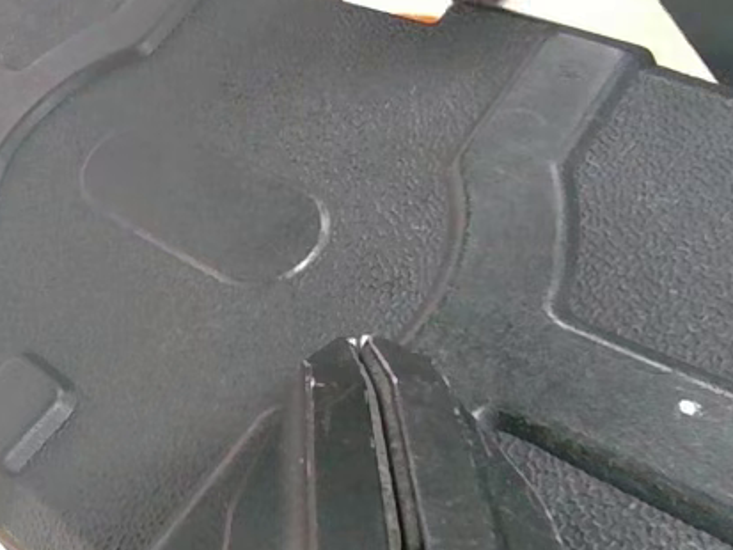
### Is point column 210, row 291 more distant from the camera than 0.3 meters? Return a boolean.
false

### what is distance between point column 149, row 224 and point column 476, row 116
approximately 0.070 meters

### Tell me the distance between point column 460, row 518 and point column 25, row 190.
approximately 0.138 meters

### What distance is point column 279, row 135 from the camera at?
approximately 0.151 meters

### How far is point column 149, row 224 from me, looking through this camera?
approximately 0.145 meters

### How much distance lies between point column 210, row 291 and point column 634, row 297, point to point?
approximately 0.073 meters

